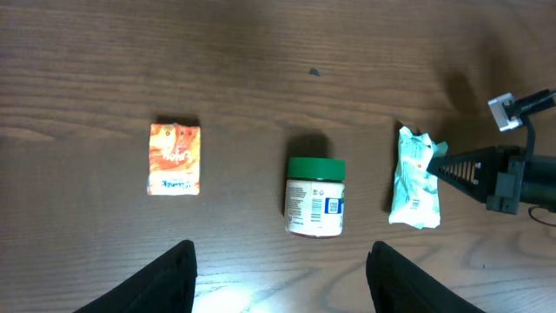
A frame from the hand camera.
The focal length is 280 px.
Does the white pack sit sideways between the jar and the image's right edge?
yes
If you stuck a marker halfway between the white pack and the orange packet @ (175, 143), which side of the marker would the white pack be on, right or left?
right
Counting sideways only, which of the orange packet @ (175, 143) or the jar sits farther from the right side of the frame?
the orange packet
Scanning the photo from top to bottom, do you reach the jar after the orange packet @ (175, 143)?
yes
